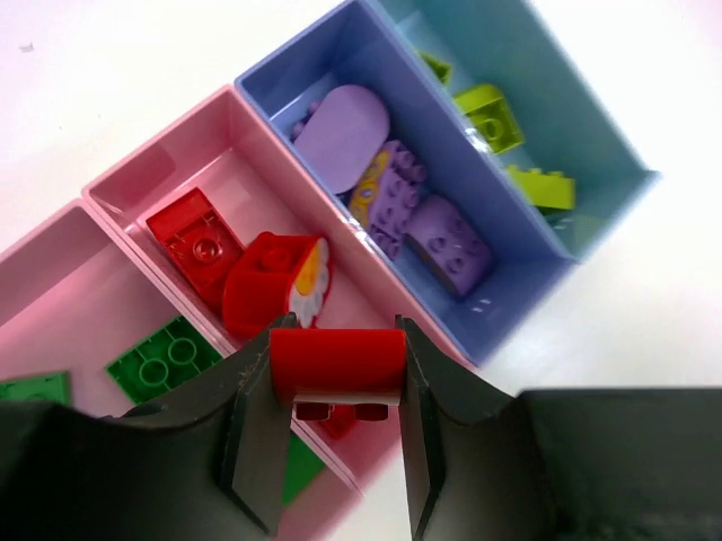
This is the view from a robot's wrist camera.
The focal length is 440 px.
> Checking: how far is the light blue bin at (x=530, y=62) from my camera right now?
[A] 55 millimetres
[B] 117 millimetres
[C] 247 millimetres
[C]
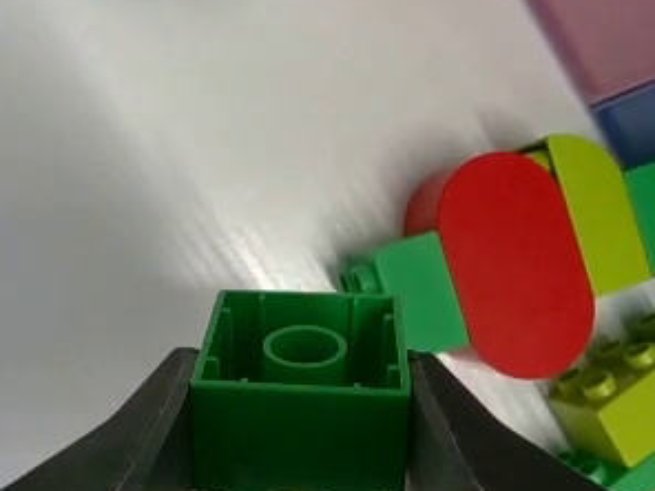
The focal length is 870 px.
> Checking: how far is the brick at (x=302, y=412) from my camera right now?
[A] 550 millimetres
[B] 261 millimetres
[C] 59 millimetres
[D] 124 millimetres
[D]
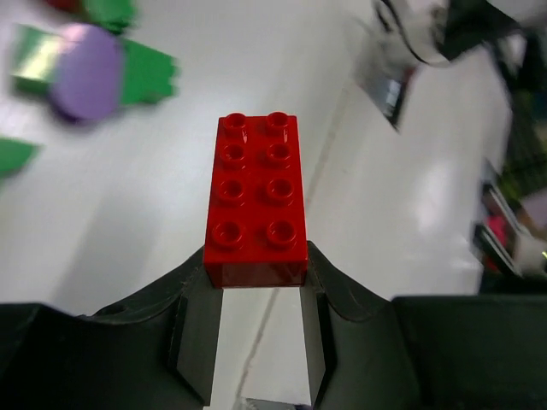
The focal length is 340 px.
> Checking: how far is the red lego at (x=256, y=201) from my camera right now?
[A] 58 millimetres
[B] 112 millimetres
[B]
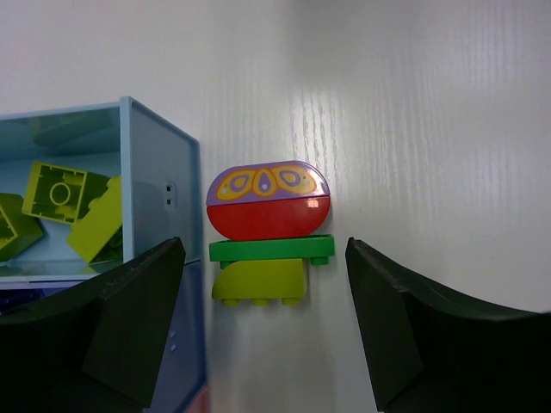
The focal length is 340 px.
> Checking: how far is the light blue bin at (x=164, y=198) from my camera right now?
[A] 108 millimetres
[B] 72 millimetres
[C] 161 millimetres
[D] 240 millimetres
[C]
